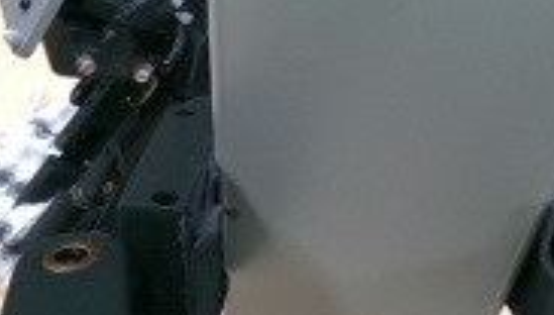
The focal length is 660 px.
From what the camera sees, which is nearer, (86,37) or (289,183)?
(289,183)

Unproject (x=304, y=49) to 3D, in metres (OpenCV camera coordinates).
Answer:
(0.003, -0.012, 0.072)

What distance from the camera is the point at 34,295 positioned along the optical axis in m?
0.066

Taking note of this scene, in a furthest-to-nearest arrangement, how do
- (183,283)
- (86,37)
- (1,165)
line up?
(1,165) > (86,37) > (183,283)

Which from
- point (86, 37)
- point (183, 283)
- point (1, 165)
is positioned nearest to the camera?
point (183, 283)

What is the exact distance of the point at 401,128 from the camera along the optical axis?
76mm

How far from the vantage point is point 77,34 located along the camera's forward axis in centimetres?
23.0

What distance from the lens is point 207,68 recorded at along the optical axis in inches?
9.50

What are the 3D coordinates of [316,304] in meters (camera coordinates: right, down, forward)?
(0.006, 0.022, 0.099)

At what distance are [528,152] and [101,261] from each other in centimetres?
4.9

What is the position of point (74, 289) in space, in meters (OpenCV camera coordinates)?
(-0.020, 0.013, 0.066)

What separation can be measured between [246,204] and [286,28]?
0.092ft

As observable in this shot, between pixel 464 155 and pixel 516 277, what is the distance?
0.024 meters

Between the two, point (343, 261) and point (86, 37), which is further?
point (86, 37)

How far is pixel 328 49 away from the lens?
0.234 feet

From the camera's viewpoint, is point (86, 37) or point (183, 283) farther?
point (86, 37)

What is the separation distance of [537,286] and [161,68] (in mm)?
182

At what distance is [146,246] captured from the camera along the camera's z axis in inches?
2.97

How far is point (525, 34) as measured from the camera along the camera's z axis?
6.5 centimetres

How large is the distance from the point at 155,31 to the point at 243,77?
164 millimetres

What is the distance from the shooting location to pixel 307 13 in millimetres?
69

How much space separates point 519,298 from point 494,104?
3.3cm

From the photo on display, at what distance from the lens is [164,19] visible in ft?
0.756
